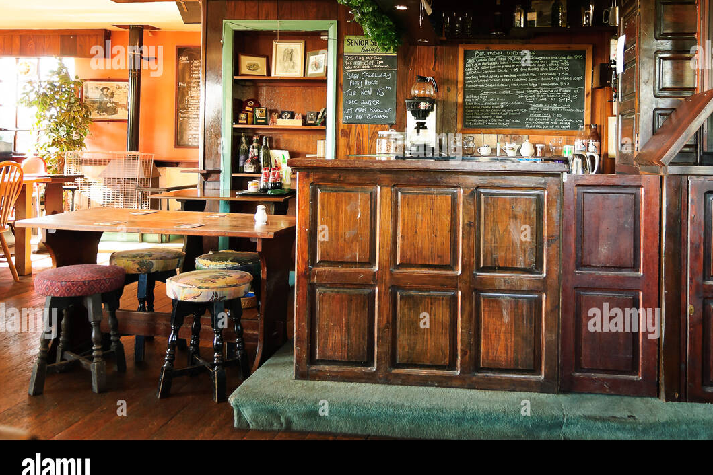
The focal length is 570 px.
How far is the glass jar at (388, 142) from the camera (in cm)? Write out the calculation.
Endpoints: (376, 143), (404, 143)
True span ≈ 26.9 cm
Span in the image = 404 − 376 = 28 px
Distance = focal length × true span / span in the image = 570 × 26.9 / 28 = 547.6 cm
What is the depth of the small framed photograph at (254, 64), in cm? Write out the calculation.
Endpoints: (238, 64), (267, 64)
True span ≈ 30.3 cm
Span in the image = 267 − 238 = 29 px
Distance = focal length × true span / span in the image = 570 × 30.3 / 29 = 595.6 cm
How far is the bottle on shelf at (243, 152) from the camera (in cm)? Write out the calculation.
Endpoints: (245, 133), (240, 172)
True span ≈ 40.7 cm
Span in the image = √((245 − 240)² + (172 − 133)²) = 39 px
Distance = focal length × true span / span in the image = 570 × 40.7 / 39 = 594.8 cm
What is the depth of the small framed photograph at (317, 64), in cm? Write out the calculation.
Endpoints: (318, 50), (318, 76)
True span ≈ 27.6 cm
Span in the image = 76 − 50 = 26 px
Distance = focal length × true span / span in the image = 570 × 27.6 / 26 = 605.1 cm
